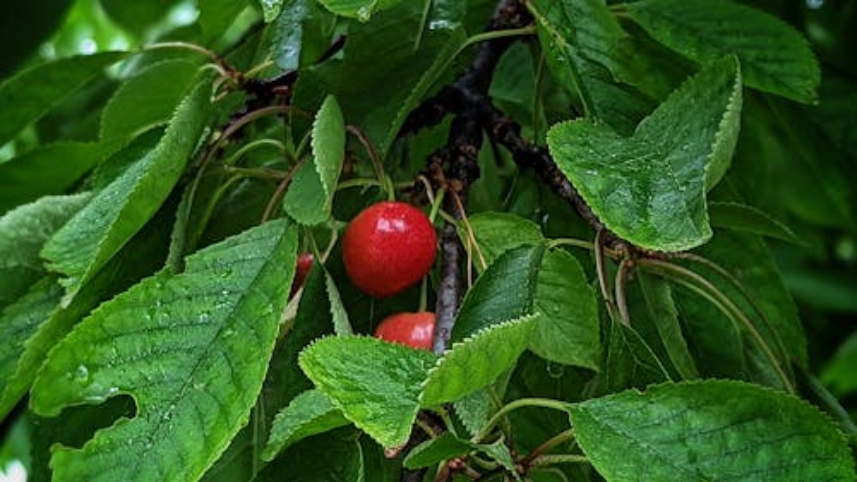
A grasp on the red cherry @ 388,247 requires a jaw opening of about 20 mm.
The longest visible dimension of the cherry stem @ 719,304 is 45 mm.
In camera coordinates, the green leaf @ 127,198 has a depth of 415 mm.
